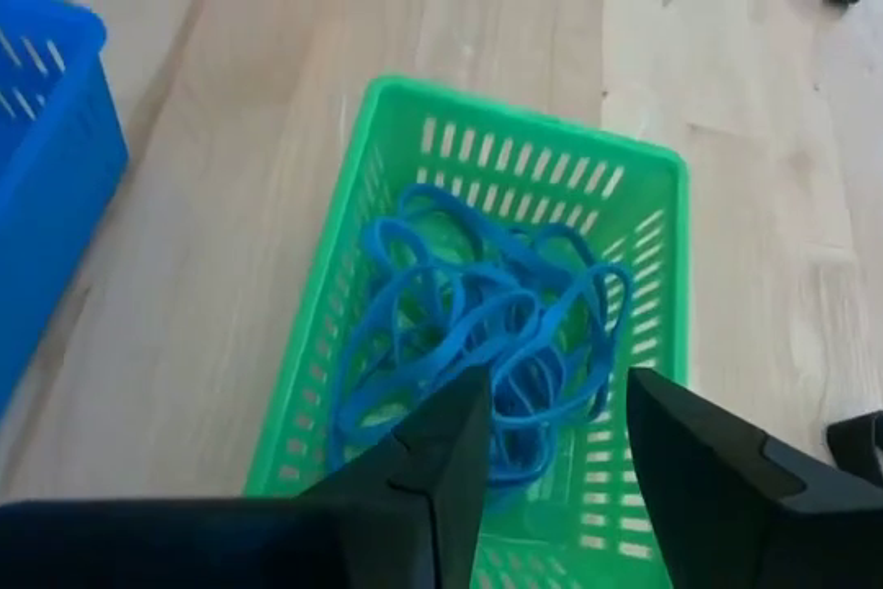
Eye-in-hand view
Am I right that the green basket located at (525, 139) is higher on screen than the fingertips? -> yes
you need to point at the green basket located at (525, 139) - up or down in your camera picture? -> up
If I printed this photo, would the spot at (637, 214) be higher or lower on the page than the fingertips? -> higher
